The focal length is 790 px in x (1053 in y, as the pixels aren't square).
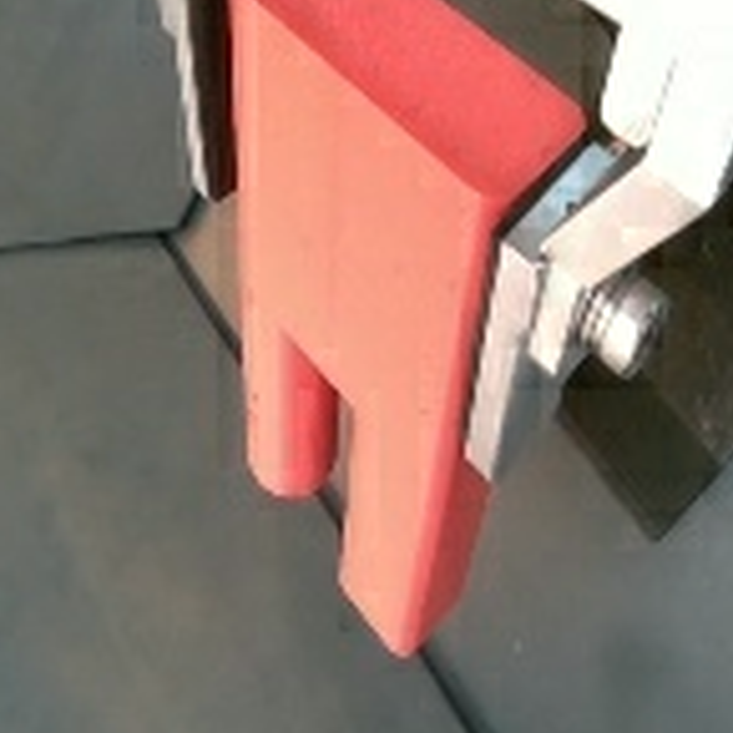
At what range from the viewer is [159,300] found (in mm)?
476

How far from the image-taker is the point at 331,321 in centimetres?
14.5

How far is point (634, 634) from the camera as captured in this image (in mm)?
347

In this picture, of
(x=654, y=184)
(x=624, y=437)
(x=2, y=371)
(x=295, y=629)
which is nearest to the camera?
(x=654, y=184)

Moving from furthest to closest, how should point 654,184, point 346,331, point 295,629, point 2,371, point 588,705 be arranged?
1. point 2,371
2. point 295,629
3. point 588,705
4. point 346,331
5. point 654,184

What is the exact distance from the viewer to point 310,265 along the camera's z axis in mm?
143

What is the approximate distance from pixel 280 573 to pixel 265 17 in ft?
1.002

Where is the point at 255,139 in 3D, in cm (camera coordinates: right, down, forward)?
(-2.0, -3.0, 14.1)

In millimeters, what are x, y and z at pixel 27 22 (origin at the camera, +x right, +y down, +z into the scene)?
(-191, -146, 443)

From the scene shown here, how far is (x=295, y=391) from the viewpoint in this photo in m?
0.175

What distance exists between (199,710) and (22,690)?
0.089m

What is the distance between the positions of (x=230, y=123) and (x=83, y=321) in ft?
1.132

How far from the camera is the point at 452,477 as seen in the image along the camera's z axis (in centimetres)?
14.4

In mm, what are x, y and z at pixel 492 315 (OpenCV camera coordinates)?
(18, -5, 115)

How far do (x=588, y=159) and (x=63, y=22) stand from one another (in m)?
0.407

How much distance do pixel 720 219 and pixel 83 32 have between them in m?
0.339

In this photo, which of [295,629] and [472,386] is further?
[295,629]

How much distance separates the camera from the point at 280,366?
0.171 metres

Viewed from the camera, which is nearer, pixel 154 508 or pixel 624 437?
pixel 624 437

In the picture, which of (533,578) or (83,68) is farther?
(83,68)

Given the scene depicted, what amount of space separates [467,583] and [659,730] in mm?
99

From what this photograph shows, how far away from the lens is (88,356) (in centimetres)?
45.7

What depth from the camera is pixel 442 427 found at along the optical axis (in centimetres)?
13.5
